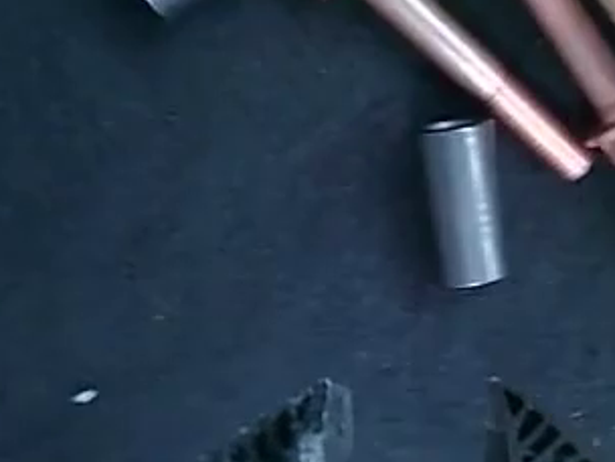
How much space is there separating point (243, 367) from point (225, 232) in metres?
0.033

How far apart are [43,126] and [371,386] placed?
0.094 meters

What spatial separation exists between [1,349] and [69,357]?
0.050 feet

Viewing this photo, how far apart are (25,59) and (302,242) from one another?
70 mm

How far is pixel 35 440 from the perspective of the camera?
0.222m

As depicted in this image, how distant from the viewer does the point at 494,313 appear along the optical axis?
0.215 metres

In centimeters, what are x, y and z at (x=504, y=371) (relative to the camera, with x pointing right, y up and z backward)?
(4.8, -3.4, -21.8)

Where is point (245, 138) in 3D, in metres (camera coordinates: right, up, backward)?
(-0.013, 0.020, -0.207)

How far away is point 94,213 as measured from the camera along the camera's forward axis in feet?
0.691

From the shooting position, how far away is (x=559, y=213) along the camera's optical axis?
0.210 meters

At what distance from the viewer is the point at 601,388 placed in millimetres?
218

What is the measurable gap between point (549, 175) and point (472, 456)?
72mm

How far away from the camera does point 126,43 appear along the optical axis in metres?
0.202

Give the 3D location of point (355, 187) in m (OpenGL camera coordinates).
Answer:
(0.011, 0.010, -0.209)

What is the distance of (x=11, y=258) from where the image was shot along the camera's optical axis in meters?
0.213

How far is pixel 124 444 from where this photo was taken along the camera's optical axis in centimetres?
22.3

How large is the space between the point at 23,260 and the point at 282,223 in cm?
5.8

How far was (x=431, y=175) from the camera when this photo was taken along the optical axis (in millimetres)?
198
